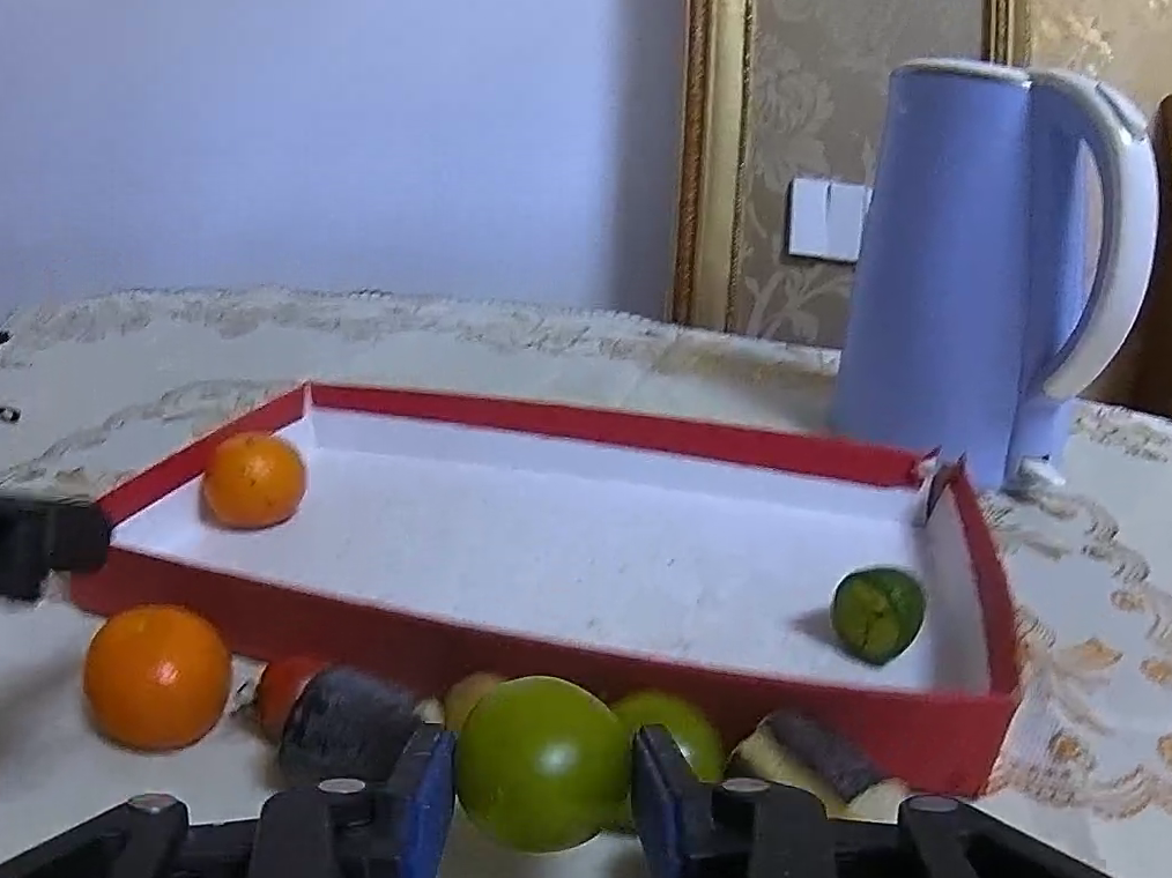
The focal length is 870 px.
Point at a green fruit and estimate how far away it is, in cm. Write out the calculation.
Position in the image: (541, 757)
Opposite edges: (542, 677), (542, 852)
Span in pixels = 852 − 677 = 175 px
True span ≈ 2.9 cm
Depth = focal length × true span / span in pixels = 870 × 2.9 / 175 = 14.4 cm
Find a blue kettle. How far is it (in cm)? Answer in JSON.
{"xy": [978, 324], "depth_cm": 40.5}
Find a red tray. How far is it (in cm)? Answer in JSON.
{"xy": [618, 553], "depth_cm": 34.5}
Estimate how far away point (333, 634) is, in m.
0.248
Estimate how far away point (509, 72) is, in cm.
97.9
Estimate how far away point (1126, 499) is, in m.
0.428
